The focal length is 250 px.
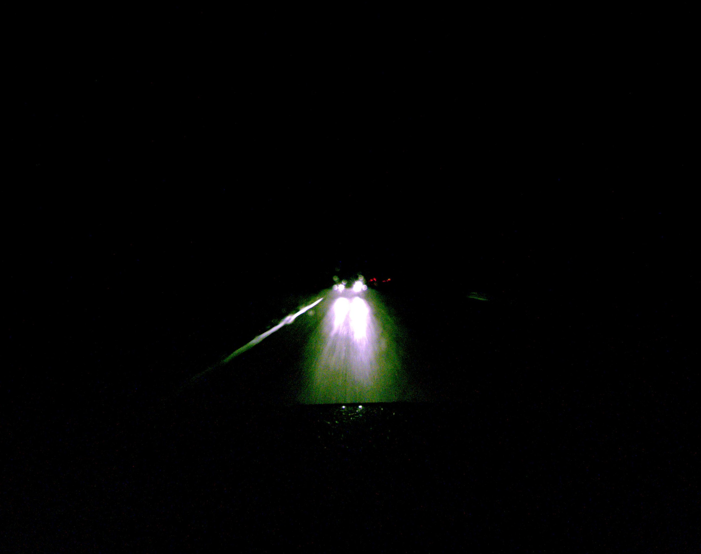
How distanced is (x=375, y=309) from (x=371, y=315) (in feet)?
6.39

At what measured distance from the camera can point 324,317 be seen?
34.8 ft

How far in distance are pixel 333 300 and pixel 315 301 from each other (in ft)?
7.29

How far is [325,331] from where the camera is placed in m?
7.95

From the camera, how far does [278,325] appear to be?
27.9 feet

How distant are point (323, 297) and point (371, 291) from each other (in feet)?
28.6

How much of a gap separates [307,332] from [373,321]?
8.70 feet

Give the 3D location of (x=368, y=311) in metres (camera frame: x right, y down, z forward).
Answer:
(0.84, 1.57, 12.26)

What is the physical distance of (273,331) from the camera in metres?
7.65

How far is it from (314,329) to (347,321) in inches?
64.3

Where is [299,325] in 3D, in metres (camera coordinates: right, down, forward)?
(-1.96, 1.68, 9.17)

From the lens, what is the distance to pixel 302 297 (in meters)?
18.2

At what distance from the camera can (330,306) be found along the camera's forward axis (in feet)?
48.1

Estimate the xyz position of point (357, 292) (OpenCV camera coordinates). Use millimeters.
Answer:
(564, 1196, 24261)

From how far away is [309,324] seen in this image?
9073 mm

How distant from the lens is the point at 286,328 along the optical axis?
868 cm

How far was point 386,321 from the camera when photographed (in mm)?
9323
